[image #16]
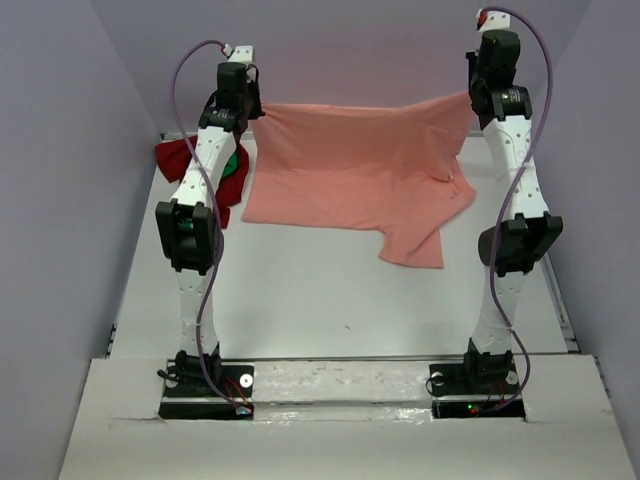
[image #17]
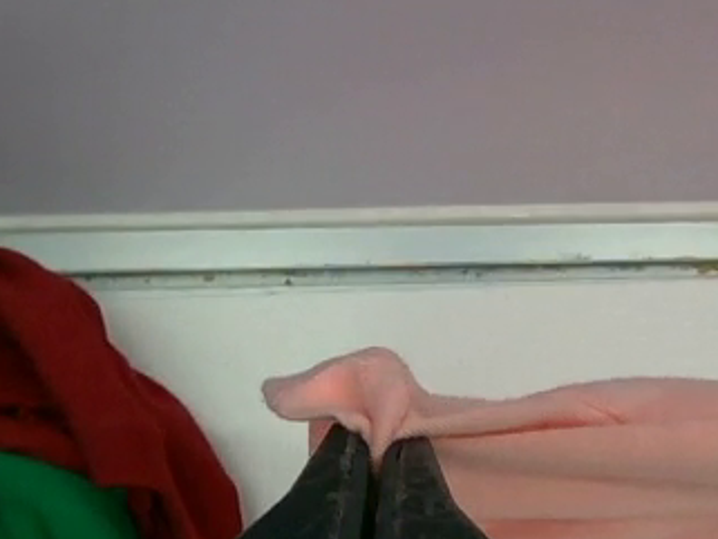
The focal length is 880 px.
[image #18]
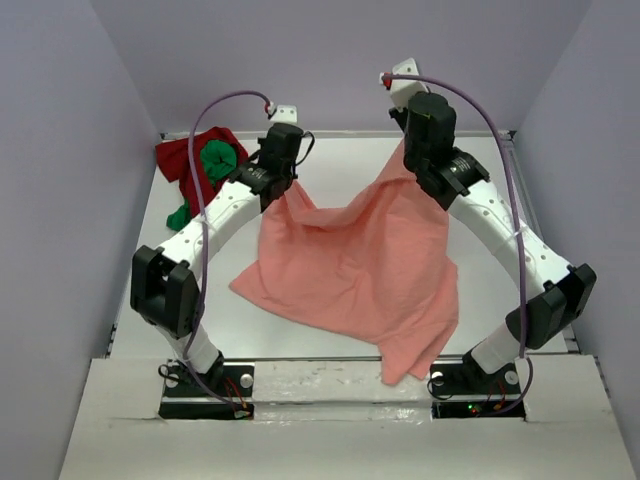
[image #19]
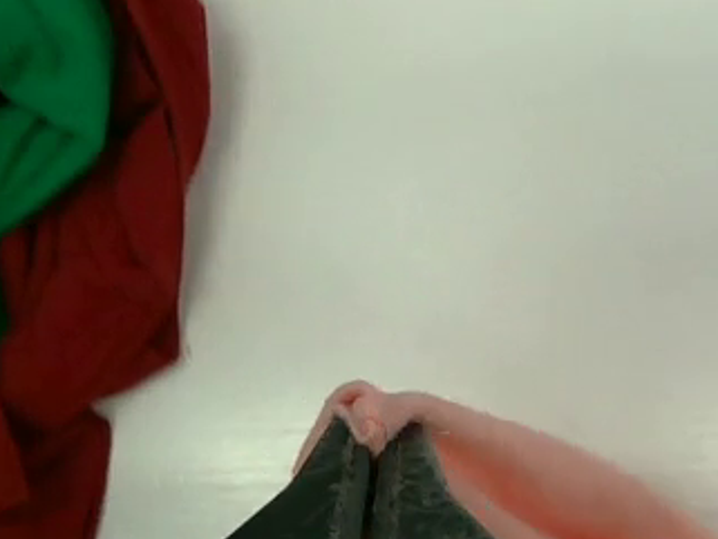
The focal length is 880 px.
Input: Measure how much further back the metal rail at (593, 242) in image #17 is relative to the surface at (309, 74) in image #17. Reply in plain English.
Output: I'd say 4.0 inches.
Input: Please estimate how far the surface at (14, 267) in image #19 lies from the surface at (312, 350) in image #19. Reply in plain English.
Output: Approximately 5.1 inches.
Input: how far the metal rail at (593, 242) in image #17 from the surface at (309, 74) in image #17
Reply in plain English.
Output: They're about 6.9 inches apart.
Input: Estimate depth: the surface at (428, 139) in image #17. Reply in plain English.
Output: That's 14.4 inches.
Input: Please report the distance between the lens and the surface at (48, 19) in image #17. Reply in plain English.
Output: Depth: 11.4 inches.
